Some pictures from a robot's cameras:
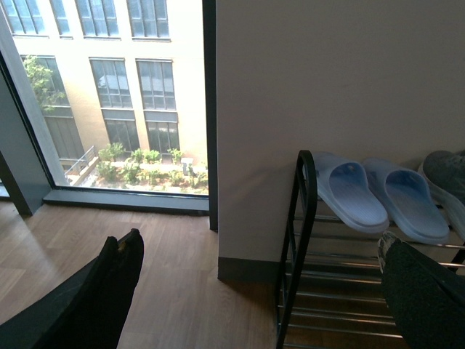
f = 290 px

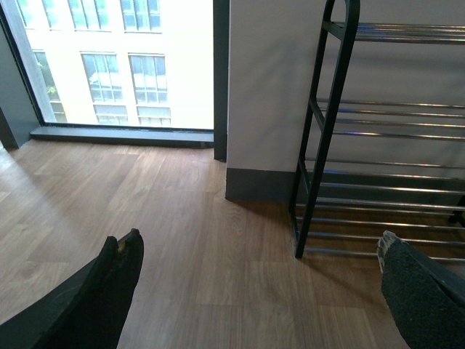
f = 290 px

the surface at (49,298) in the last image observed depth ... 6 cm
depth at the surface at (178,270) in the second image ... 70 cm
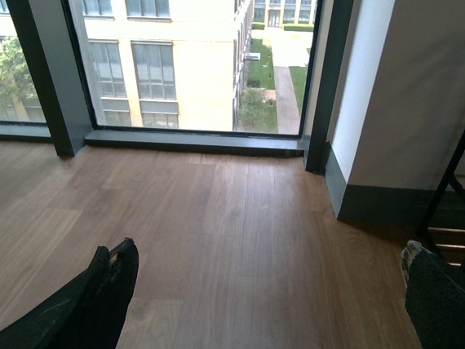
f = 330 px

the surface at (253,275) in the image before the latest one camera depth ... 69 cm
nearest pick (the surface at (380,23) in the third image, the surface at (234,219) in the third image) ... the surface at (380,23) in the third image
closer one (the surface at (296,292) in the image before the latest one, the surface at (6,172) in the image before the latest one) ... the surface at (296,292) in the image before the latest one
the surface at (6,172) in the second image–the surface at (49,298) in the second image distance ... 129 cm
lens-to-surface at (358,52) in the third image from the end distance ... 47 cm
